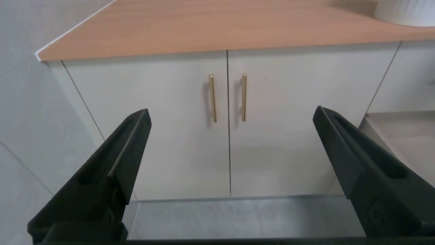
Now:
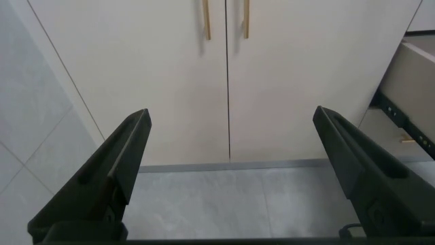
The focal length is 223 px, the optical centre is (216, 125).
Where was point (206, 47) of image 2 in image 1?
[213, 124]
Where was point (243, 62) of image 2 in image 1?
[241, 132]
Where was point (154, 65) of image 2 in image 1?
[171, 134]
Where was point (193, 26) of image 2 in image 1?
[203, 111]
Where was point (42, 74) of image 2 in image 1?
[84, 143]
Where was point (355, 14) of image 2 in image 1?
[327, 103]
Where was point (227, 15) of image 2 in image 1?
[229, 105]
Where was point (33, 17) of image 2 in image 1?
[82, 106]
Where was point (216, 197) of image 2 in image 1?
[219, 225]
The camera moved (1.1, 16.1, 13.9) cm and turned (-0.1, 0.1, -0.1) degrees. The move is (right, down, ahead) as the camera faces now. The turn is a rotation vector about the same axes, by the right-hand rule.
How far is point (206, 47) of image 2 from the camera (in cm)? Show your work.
Match in image 1: (213, 124)
Lens distortion: small
Corrected for the turn = (213, 124) rotated by (0.1, -0.1, 0.1) degrees = (213, 124)
Disparity in y = 124 - 47 = 77 px
Pixels from centre = 124 - 125 = -1 px
Depth = (focal length * move down - pixels from centre * move ahead) / disparity = (223 * 16.1 - (-1) * 13.9) / 77 = (3590.3 - (-13.9)) / 77 = 3604.2 / 77 = 46.8 cm
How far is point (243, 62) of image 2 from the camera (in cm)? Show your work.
Match in image 1: (241, 132)
Lens distortion: small
Corrected for the turn = (241, 132) rotated by (0.1, -0.1, 0.1) degrees = (241, 132)
Disparity in y = 132 - 62 = 70 px
Pixels from centre = 132 - 125 = 7 px
Depth = (focal length * move down - pixels from centre * move ahead) / disparity = (223 * 16.1 - 7 * 13.9) / 70 = (3590.3 - 97.3) / 70 = 3493 / 70 = 49.9 cm
